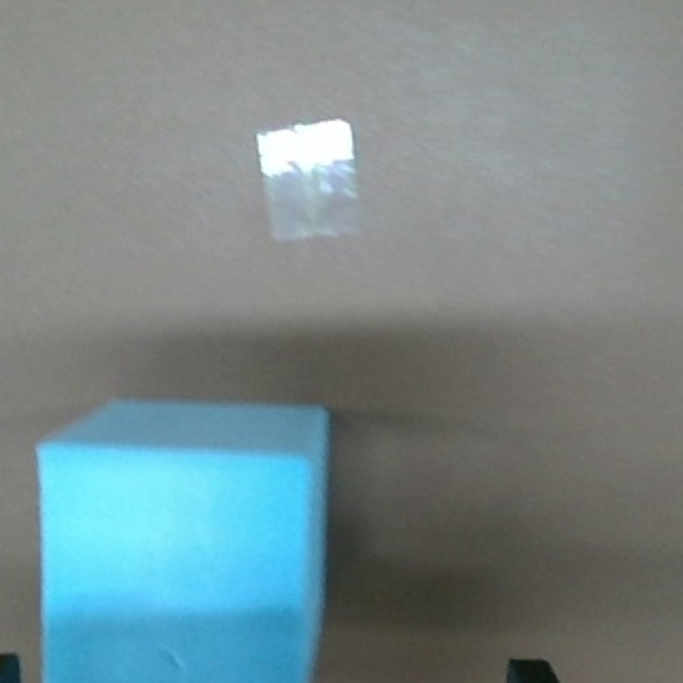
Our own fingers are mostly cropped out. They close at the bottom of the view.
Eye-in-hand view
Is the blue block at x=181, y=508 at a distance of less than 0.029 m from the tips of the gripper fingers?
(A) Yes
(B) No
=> B
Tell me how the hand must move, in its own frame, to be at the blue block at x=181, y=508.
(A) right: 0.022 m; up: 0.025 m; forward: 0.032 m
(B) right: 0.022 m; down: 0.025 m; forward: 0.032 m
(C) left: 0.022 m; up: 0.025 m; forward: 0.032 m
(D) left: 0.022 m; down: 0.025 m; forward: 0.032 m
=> C
